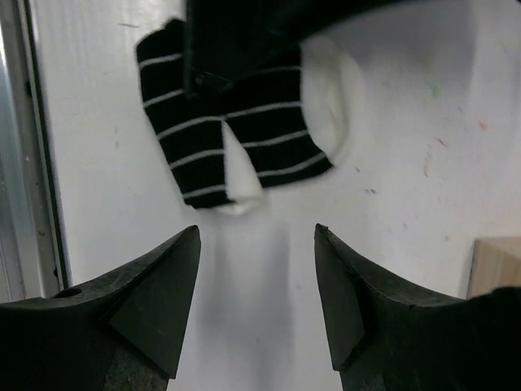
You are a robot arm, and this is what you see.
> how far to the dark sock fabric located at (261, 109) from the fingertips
Looks like 6.3 cm.
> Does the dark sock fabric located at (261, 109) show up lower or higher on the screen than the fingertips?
The dark sock fabric located at (261, 109) is higher in the shot.
